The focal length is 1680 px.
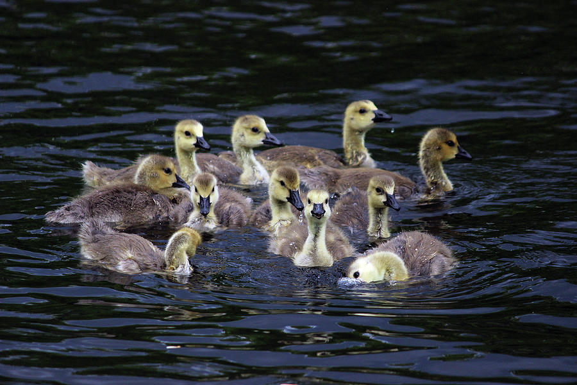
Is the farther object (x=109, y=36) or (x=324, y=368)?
(x=109, y=36)

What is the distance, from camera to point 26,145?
22766mm

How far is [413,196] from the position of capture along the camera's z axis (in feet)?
67.3

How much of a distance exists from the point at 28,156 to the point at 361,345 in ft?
36.3

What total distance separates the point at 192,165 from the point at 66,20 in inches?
438

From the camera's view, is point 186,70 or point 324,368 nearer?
point 324,368

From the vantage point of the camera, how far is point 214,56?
29594mm

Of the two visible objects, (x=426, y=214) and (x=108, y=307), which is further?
(x=426, y=214)

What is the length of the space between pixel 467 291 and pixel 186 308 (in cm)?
241

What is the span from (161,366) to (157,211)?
749 cm

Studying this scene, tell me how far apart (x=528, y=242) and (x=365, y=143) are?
29.9ft

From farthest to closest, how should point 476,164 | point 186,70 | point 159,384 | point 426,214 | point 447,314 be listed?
point 186,70 > point 476,164 > point 426,214 > point 447,314 > point 159,384

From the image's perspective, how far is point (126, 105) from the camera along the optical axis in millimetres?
25984

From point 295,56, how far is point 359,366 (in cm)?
1883

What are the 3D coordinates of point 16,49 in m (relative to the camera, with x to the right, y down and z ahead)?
(-4.75, -2.49, 29.37)

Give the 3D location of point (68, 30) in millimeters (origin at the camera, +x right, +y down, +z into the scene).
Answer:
(-4055, -2989, 31062)

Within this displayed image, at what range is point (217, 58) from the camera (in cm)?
2944

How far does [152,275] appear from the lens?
14.6m

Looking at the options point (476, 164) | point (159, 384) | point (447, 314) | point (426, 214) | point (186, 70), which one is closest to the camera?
point (159, 384)

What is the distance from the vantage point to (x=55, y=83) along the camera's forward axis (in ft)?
88.9

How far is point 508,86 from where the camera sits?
28.0 metres

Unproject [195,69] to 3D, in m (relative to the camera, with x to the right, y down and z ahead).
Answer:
(-1.58, -2.10, 28.75)

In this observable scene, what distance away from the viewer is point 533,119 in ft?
83.5
